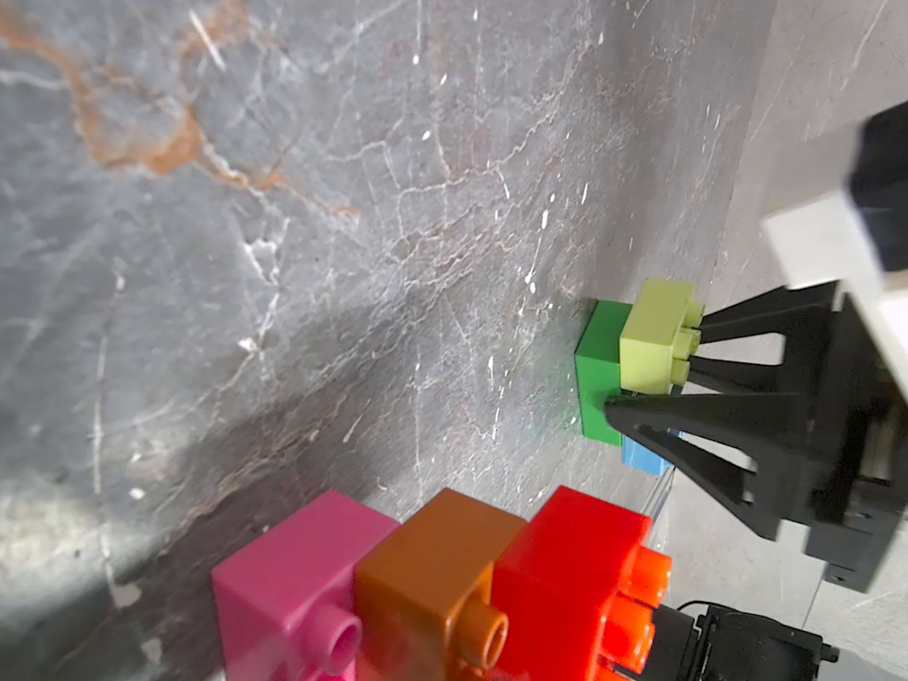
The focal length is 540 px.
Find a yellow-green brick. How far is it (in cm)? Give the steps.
Position in the image: (657, 347)
Edge pixels: (621, 332), (698, 342)
Apparent size = sqrt((698 - 621)**2 + (342 - 332)**2) = 78 px
True size ~ 3.0 cm
Depth = focal length * true size / apparent size = 540 * 3.0 / 78 = 20.8 cm
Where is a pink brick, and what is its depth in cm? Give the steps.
Position in the image: (291, 632)
Edge pixels: (217, 607), (360, 635)
Apparent size = sqrt((360 - 217)**2 + (635 - 607)**2) = 146 px
True size ~ 2.5 cm
Depth = focal length * true size / apparent size = 540 * 2.5 / 146 = 9.2 cm
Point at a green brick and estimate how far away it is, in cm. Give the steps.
Position in the image: (598, 357)
Edge pixels: (595, 440), (606, 301)
Apparent size = sqrt((606 - 595)**2 + (440 - 301)**2) = 139 px
True size ~ 6.5 cm
Depth = focal length * true size / apparent size = 540 * 6.5 / 139 = 25.3 cm
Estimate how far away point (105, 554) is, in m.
0.077
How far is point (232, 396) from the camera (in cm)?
8.9
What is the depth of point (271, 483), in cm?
10.1
